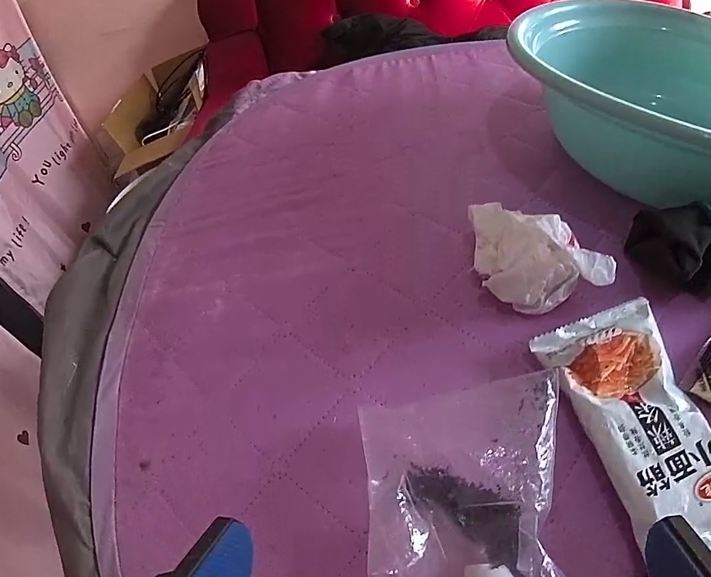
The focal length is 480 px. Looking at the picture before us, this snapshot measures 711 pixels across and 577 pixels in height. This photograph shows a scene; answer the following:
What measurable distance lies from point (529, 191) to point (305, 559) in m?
0.276

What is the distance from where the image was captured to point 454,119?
0.398 meters

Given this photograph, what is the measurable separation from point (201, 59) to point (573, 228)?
115.7cm

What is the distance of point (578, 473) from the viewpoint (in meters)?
0.193

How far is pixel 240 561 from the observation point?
97mm

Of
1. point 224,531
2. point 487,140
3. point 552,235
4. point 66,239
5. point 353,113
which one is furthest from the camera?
point 66,239

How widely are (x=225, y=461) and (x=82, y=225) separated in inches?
53.54

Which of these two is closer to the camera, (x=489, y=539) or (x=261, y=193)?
(x=489, y=539)

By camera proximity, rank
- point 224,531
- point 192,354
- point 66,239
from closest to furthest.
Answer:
1. point 224,531
2. point 192,354
3. point 66,239

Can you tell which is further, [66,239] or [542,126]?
[66,239]

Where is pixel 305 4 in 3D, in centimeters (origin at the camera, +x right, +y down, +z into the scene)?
(-15.5, -71.4, 103.0)

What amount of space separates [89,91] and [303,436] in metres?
1.562

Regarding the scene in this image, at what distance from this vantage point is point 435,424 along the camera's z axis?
222mm

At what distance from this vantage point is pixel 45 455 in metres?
0.252

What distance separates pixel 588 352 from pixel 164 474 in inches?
9.44

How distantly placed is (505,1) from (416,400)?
45.15 inches

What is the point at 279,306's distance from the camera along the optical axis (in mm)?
297

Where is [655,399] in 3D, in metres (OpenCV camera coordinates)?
(0.144, 0.049, 0.192)

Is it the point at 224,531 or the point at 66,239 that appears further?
the point at 66,239

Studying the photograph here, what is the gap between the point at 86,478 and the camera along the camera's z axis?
25.0cm

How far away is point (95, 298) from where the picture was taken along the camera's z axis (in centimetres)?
34.4

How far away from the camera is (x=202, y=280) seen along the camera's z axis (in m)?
0.329

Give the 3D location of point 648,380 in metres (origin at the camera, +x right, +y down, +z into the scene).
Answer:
(0.143, 0.041, 0.197)
